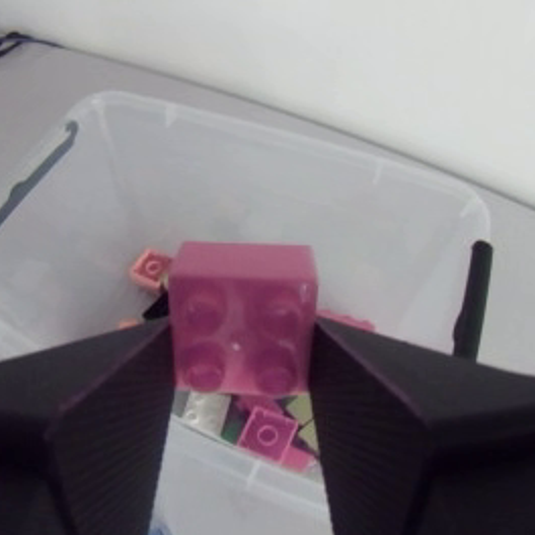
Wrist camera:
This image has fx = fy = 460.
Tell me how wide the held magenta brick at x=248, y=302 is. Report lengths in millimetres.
I'd estimate 31 millimetres.

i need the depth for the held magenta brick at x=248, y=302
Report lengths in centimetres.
I'd estimate 9.4 centimetres.

